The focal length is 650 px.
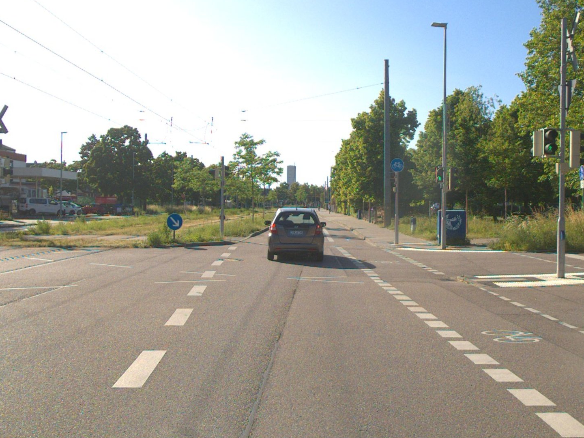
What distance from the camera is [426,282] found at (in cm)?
1432

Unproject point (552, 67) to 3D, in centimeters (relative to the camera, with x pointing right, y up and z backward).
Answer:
(1617, 897, -3988)

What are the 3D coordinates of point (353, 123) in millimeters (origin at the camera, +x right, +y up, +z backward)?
(5236, 7713, -55273)

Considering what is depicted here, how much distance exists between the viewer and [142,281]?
13.8m

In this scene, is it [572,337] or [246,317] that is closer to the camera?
[572,337]

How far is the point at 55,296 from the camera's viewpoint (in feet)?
37.6

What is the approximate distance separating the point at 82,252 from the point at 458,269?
12153 mm

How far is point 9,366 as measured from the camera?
650 cm

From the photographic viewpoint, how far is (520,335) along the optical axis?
798 centimetres

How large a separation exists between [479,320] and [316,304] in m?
2.73

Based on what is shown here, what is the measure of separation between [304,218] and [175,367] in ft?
40.2

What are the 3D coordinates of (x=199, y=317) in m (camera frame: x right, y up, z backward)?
(-1.29, -1.32, -9.28)

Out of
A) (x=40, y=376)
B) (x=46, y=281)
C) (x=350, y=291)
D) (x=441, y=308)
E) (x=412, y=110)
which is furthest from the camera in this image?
(x=412, y=110)

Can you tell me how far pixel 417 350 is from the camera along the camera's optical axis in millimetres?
7201

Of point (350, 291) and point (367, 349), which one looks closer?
point (367, 349)

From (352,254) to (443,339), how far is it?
15.5m

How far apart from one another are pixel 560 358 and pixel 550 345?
27.9 inches

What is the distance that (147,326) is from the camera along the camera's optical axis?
8656 mm

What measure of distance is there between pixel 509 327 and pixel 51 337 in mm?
5809

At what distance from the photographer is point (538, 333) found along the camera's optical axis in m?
8.17

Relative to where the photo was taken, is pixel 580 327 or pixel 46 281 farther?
pixel 46 281

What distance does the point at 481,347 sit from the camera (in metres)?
7.33

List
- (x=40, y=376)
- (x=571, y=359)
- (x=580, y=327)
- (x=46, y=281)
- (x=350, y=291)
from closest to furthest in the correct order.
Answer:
(x=40, y=376) < (x=571, y=359) < (x=580, y=327) < (x=350, y=291) < (x=46, y=281)
